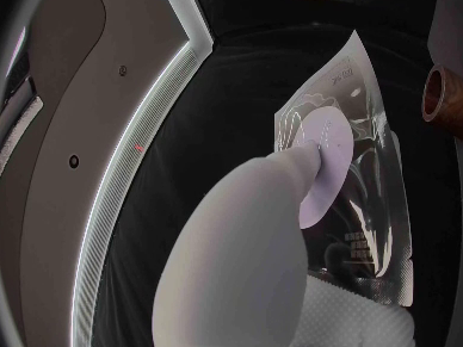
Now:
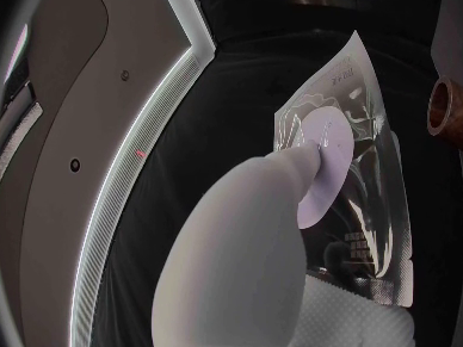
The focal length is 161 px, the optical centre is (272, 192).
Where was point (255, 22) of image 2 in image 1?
[254, 15]
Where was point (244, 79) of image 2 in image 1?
[242, 72]
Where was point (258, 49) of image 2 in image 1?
[256, 43]
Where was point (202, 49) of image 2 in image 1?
[200, 43]
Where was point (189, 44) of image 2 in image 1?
[186, 38]
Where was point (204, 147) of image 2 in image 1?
[203, 140]
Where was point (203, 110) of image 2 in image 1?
[201, 104]
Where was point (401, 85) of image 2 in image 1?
[399, 78]
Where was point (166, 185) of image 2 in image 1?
[165, 179]
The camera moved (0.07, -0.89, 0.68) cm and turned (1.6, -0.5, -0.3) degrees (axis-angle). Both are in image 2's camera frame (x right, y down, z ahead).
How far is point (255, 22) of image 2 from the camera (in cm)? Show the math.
Same point in image 1: (254, 15)
Lens distortion: too large to triangulate
Estimated depth ≈ 98.4 cm
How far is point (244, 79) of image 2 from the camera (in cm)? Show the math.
Same point in image 1: (242, 72)
Lens distortion: too large to triangulate
Estimated depth ≈ 100.1 cm
